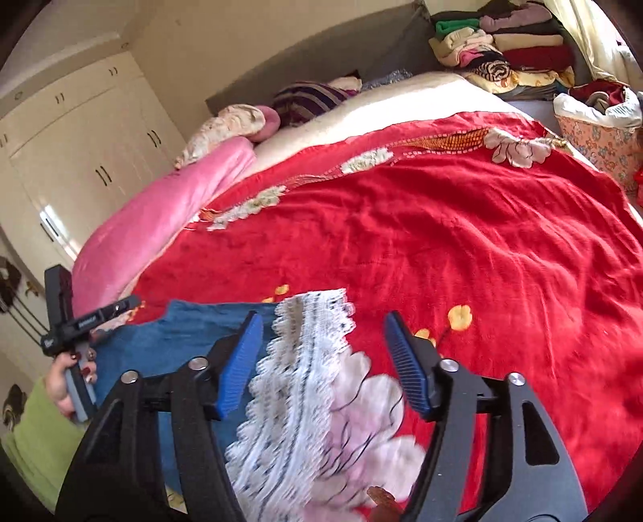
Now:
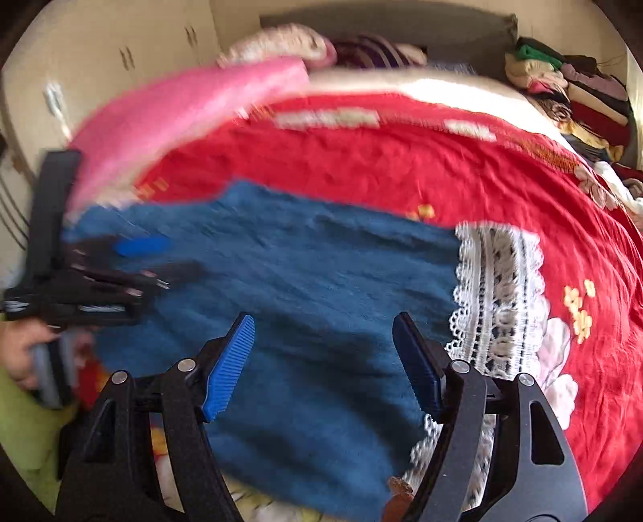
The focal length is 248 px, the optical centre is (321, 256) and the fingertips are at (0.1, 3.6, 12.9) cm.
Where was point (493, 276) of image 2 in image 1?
[292, 344]
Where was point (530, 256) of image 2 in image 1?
[322, 317]
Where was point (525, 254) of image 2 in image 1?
[317, 316]
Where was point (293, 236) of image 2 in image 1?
[194, 338]
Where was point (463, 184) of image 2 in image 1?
[329, 241]
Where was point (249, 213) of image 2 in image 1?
[176, 325]
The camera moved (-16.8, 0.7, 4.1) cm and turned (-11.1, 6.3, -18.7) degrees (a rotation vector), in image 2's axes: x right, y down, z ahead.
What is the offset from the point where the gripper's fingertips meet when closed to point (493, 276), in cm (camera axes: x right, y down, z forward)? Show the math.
In image 1: (292, 344)
Lens distortion: too large to triangulate
Depth by eye ≈ 13.3 cm
Right of the camera ≈ 11.2 cm
Down from the camera ≈ 1.3 cm
Offset = (right, down, depth) − fingertips = (11.2, 1.3, 13.3) − (0.1, 3.6, 12.9) = (11.1, -2.3, 0.4) cm
Between the fingers? no
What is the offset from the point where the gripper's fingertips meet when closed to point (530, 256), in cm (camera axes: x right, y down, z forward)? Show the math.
In image 1: (322, 317)
Lens distortion: too large to triangulate
Depth by eye ≈ 12.3 cm
Right of the camera ≈ 14.1 cm
Down from the camera ≈ 0.0 cm
Offset = (right, down, depth) − fingertips = (14.1, 0.0, 12.3) − (0.1, 3.6, 12.9) = (14.0, -3.6, -0.6) cm
Between the fingers? no
